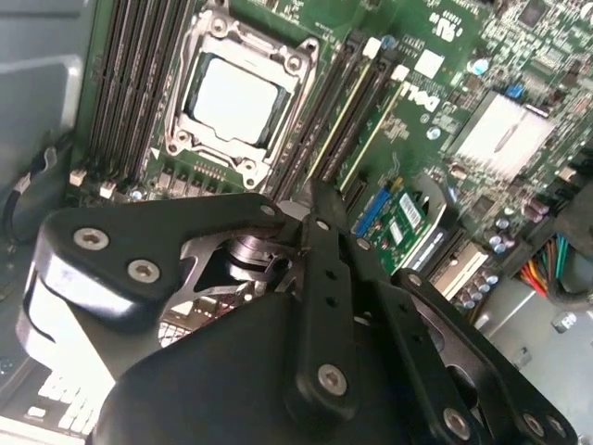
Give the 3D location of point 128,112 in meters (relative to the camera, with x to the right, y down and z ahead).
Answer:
(-0.106, -0.068, 0.232)

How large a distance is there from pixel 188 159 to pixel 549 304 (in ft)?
0.858

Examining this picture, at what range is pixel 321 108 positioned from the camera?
0.228 metres

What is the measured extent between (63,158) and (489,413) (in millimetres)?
274

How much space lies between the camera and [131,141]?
242 millimetres

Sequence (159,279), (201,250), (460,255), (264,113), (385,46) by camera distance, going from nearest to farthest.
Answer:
(159,279), (201,250), (385,46), (264,113), (460,255)

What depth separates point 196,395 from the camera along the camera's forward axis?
0.060m

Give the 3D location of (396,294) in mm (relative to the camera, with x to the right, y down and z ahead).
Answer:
(28, 21, 103)

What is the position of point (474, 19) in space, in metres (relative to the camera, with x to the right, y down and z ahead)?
(0.100, -0.112, 0.203)

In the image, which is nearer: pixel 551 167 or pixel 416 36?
pixel 416 36

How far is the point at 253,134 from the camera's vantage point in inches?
9.14

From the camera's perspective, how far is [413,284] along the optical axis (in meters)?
0.122

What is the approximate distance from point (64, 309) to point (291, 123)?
18.5 cm

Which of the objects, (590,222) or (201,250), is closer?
(201,250)

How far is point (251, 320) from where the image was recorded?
8.0 cm

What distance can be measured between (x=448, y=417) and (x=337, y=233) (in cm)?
6.9

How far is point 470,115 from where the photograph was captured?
9.00 inches

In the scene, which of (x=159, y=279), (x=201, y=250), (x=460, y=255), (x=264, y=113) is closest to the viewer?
(x=159, y=279)

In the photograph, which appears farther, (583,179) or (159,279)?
(583,179)

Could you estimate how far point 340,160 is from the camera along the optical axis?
243mm

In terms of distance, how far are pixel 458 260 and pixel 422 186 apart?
9.1 centimetres

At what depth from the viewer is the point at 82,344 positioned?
0.069 meters
